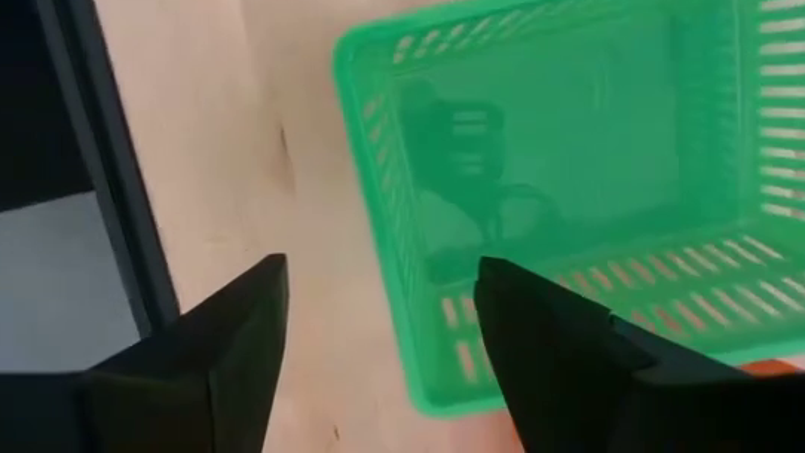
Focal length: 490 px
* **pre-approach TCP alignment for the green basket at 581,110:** Right 0.075 metres and up 0.021 metres
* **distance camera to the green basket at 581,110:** 0.173 metres
